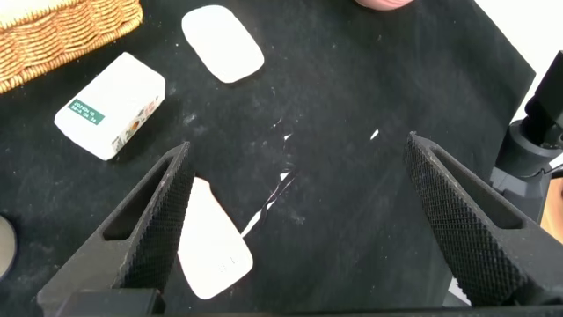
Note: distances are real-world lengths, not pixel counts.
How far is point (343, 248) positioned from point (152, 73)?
0.252 m

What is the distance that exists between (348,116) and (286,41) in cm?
12.5

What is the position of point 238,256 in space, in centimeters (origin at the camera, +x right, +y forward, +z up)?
(-3.1, 23.6, -8.2)

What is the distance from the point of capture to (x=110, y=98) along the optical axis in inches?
8.75

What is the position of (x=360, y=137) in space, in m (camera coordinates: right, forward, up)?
(0.107, 0.360, 0.025)

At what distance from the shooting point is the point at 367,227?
1.057 feet

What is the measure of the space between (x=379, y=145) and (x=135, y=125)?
284 millimetres

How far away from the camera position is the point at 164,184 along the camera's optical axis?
0.092m

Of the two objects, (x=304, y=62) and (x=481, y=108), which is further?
(x=481, y=108)

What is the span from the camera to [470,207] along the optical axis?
3.16 inches

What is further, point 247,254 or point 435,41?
point 435,41

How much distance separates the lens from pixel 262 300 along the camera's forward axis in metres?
0.254

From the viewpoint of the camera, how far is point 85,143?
22.0 centimetres

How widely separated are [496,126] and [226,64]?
47.8 centimetres

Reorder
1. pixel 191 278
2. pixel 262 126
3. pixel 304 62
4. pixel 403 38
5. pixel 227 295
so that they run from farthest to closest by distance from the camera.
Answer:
pixel 403 38 > pixel 304 62 > pixel 262 126 > pixel 227 295 > pixel 191 278

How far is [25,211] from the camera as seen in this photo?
211 mm

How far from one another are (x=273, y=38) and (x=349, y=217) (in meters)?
0.237

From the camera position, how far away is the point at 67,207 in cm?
22.1

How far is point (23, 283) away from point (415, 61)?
1.767ft

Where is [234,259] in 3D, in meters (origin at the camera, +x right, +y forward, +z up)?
(-0.034, 0.235, -0.084)

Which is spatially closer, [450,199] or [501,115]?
[450,199]

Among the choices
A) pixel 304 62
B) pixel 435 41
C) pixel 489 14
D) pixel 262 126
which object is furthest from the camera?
pixel 489 14

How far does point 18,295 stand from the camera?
0.195 m
